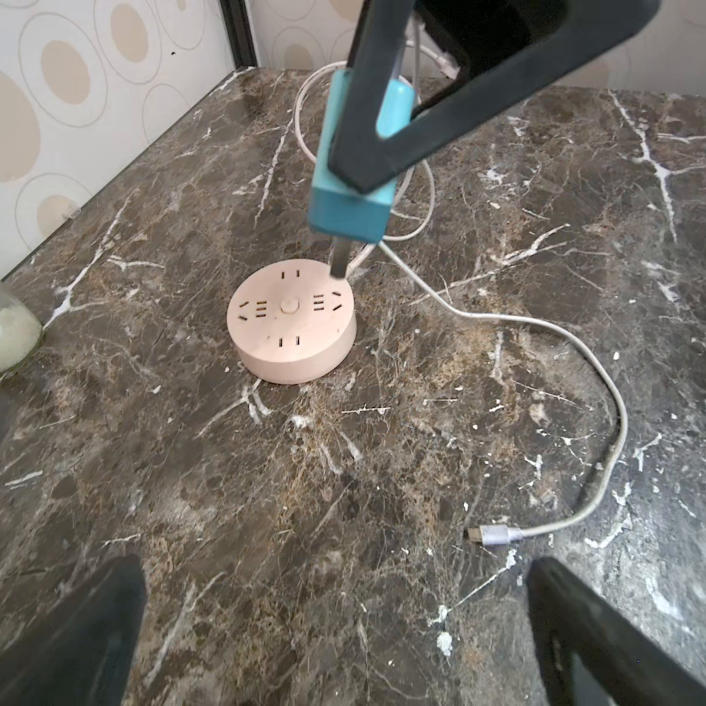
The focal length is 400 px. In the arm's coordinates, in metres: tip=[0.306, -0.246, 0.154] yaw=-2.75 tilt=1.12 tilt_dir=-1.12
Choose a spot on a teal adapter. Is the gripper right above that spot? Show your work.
Teal adapter: pixel (349, 212)
Where the gripper would land: (367, 626)
Gap right in the picture ≈ 0.010 m (measured in the arm's xy plane; from this camera angle, the point appears left of the landing spot)
Gap up in the picture ≈ 0.091 m
Picture right, in the arm's axes = (cos(yaw), sin(yaw)) = (cos(-2.75), sin(-2.75)) = (-0.924, -0.382)
Picture up, in the arm's axes = (-sin(yaw), cos(yaw)) = (0.382, -0.924)
Move = gap right · picture right + gap up · picture up = 0.010 · (-0.924, -0.382) + 0.091 · (0.382, -0.924) = (0.026, -0.088) m
Goal = tip + move = (0.306, -0.246) + (0.026, -0.088) = (0.332, -0.334) m
Length of the move = √(0.026² + (-0.088)²) = 0.092 m
Lined up (within 0.02 m)? 0.092 ≥ 0.02, so no
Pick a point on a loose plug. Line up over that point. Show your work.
Loose plug: pixel (493, 536)
Where the gripper would land: (367, 626)
Gap right in the picture ≈ 0.075 m
Gap up in the picture ≈ 0.041 m
Picture right, in the arm's axes = (cos(yaw), sin(yaw)) = (cos(-2.75), sin(-2.75)) = (-0.924, -0.382)
Picture up, in the arm's axes = (-sin(yaw), cos(yaw)) = (0.382, -0.924)
Move = gap right · picture right + gap up · picture up = 0.075 · (-0.924, -0.382) + 0.041 · (0.382, -0.924) = (-0.054, -0.067) m
Goal = tip + move = (0.306, -0.246) + (-0.054, -0.067) = (0.252, -0.313) m
Length of the move = √((-0.054)² + (-0.067)²) = 0.086 m
Already lined up (within 0.02 m)? 0.086 ≥ 0.02, so no
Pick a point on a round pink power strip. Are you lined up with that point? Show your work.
Round pink power strip: pixel (292, 321)
Where the gripper would land: (367, 626)
Gap right in the picture ≈ -0.046 m
Gap up in the picture ≈ 0.180 m
Picture right, in the arm's axes = (cos(yaw), sin(yaw)) = (cos(-2.75), sin(-2.75)) = (-0.924, -0.382)
Picture up, in the arm's axes = (-sin(yaw), cos(yaw)) = (0.382, -0.924)
Move = gap right · picture right + gap up · picture up = -0.046 · (-0.924, -0.382) + 0.180 · (0.382, -0.924) = (0.111, -0.149) m
Goal = tip + move = (0.306, -0.246) + (0.111, -0.149) = (0.417, -0.395) m
Length of the move = √(0.111² + (-0.149)²) = 0.186 m
Lined up (within 0.02 m)? 0.186 ≥ 0.02, so no
